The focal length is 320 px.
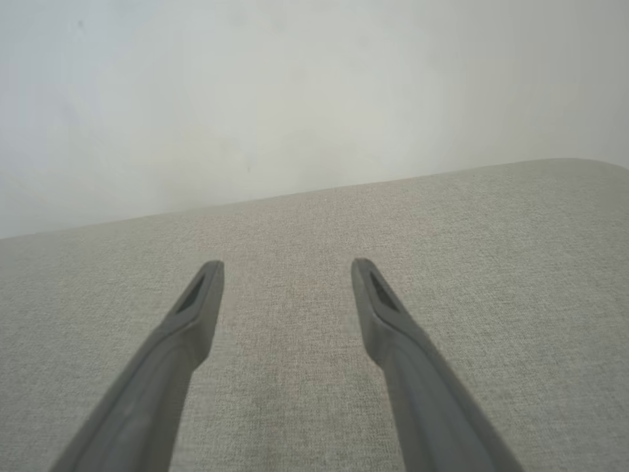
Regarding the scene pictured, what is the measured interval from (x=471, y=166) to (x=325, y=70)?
0.28m

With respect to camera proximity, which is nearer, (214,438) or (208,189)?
(214,438)

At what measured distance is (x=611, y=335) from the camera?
168mm

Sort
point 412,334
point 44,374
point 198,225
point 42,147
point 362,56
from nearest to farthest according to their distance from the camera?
point 412,334 < point 44,374 < point 198,225 < point 362,56 < point 42,147

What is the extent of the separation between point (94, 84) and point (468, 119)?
587mm

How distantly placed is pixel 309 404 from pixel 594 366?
14.5cm

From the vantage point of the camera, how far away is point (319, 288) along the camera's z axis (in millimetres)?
227

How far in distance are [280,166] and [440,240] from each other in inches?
14.17

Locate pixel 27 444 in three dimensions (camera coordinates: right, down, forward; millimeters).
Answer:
(-157, 114, 151)

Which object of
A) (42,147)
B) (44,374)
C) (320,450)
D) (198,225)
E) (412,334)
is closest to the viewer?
(412,334)

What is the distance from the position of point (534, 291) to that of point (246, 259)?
0.21 m

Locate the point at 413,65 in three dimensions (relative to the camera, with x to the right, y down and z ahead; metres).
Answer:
(0.143, -0.247, 0.482)

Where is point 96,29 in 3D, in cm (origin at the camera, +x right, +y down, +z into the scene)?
(-31.5, -30.1, 45.6)

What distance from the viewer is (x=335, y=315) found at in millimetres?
203

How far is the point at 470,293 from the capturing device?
0.674ft

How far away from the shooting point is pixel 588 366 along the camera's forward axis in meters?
0.16

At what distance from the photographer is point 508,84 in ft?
1.61

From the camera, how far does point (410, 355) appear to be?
0.07 metres

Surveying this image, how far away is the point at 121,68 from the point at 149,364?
0.56m

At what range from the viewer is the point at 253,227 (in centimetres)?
32.8

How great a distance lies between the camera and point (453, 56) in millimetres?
476

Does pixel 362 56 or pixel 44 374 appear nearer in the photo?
pixel 44 374

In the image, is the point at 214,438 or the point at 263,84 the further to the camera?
the point at 263,84
